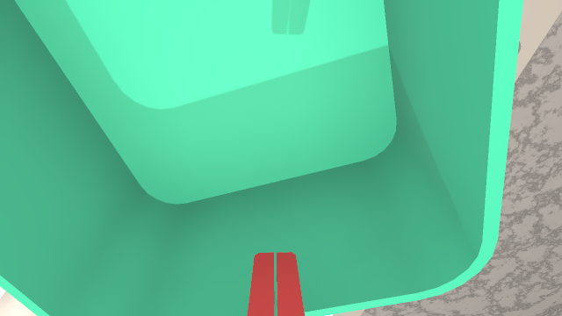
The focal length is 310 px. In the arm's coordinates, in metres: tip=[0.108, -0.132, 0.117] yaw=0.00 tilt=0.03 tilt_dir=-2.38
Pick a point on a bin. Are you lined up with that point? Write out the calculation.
Bin: at (249, 150)
Going straight down, the gripper lands at: (277, 144)
Gap right in the picture ~ -0.013 m
Gap up in the picture ~ -0.003 m
Picture right, in the arm's axes = (cos(yaw), sin(yaw)) = (cos(0.00), sin(0.00)) = (1.000, 0.000)
Picture up, in the arm's axes = (-sin(yaw), cos(yaw)) = (0.000, 1.000)
Move = gap right * picture right + gap up * picture up = -0.013 * (1.000, 0.000) + (-0.003) * (0.000, 1.000) = (-0.013, -0.003) m
Target = tip + move = (0.108, -0.132) + (-0.013, -0.003) = (0.095, -0.135) m
Length of the move = sqrt((-0.013)**2 + (-0.003)**2) = 0.013 m
Lined up (within 0.02 m)? 0.013 < 0.02, so yes
